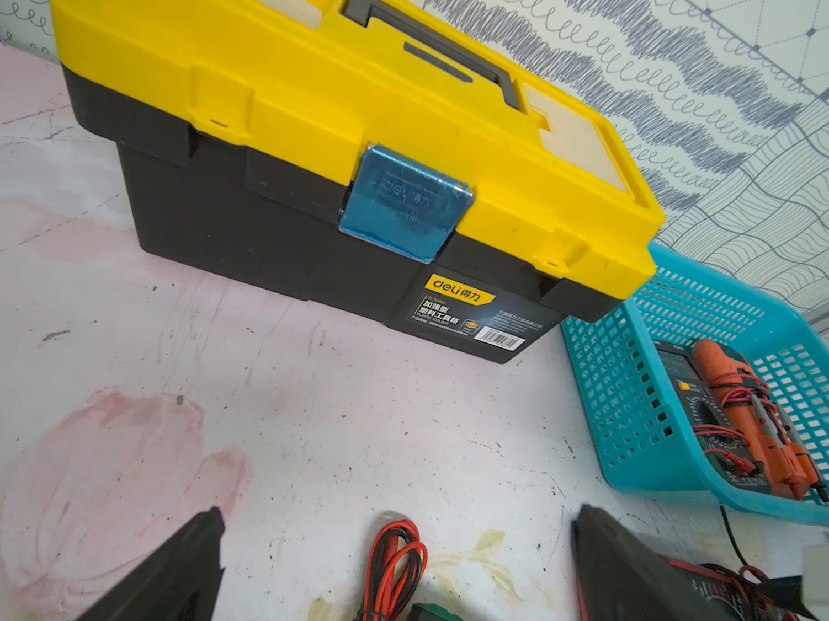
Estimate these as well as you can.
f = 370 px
If this photo were flipped horizontally, would the multimeter seen at x=703, y=410 appear on the right or left side of the gripper?
Answer:
Left
If you covered the half of the photo that does show the multimeter seen at x=703, y=410, which half would stay visible, right or left?
Answer:
Left
